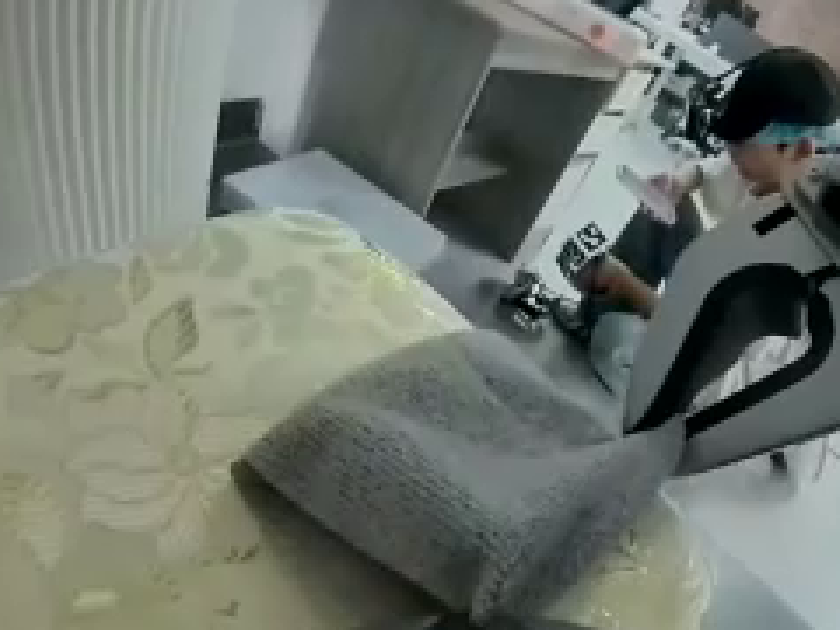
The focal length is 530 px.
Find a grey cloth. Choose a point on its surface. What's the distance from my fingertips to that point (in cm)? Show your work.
Where the fingertips would meet: at (513, 603), depth ≈ 11.0 cm
Grey cloth: at (446, 456), depth ≈ 13.9 cm
Forward = object depth − fingertip depth = 13.9 − 11.0 = 2.9 cm
Right of the fingertips ≈ -1.6 cm
Down from the fingertips ≈ -2.8 cm
Total distance = √(forward² + right² + down²) = √(2.9² + (-1.6)² + (-2.8)²) = 4.3 cm
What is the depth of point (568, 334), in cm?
153.1
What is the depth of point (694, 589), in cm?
15.9
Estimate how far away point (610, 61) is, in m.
1.03
